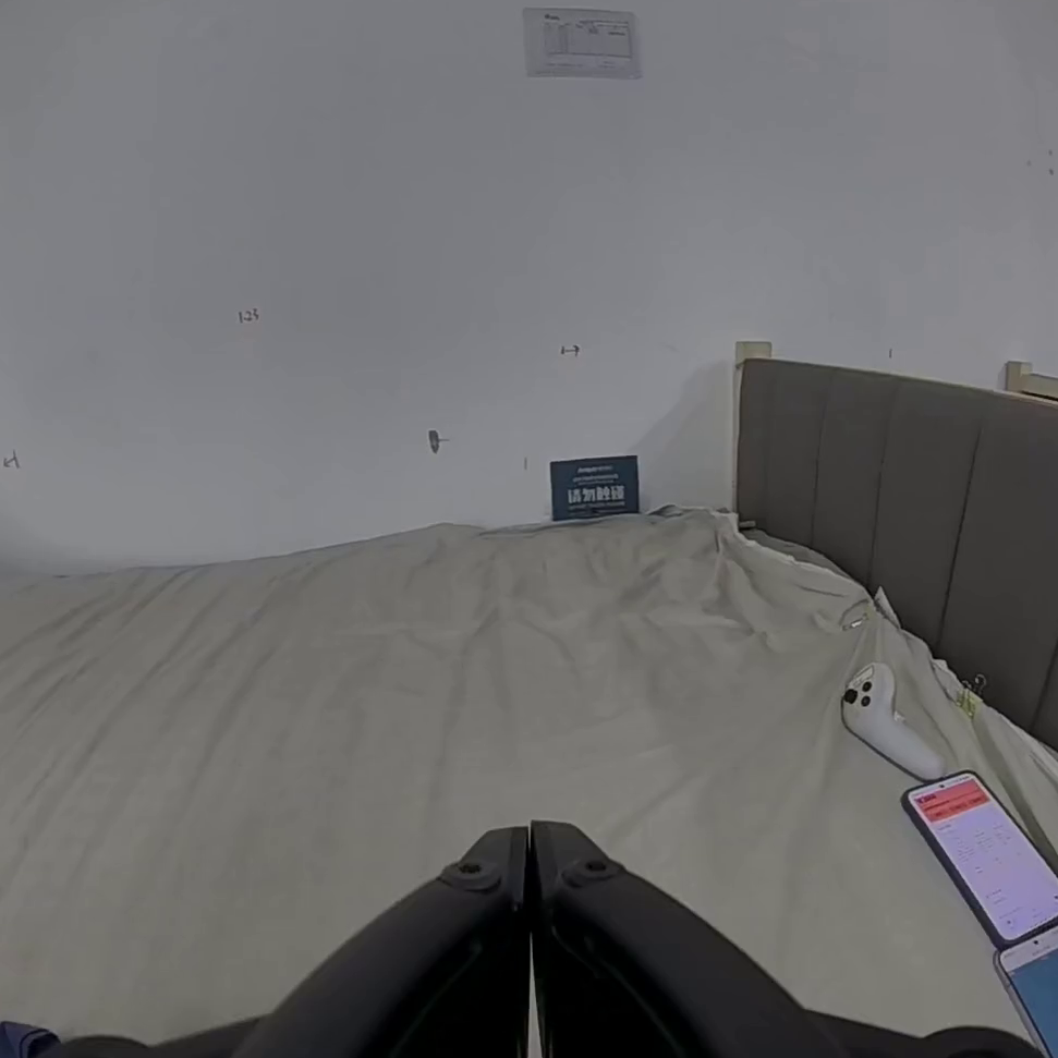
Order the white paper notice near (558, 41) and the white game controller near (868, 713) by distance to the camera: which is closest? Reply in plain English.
Between the white paper notice near (558, 41) and the white game controller near (868, 713), the one that comes first in depth is the white game controller.

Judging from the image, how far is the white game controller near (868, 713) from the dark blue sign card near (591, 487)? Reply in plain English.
The real-world distance between the white game controller near (868, 713) and the dark blue sign card near (591, 487) is approximately 81.4 centimetres.

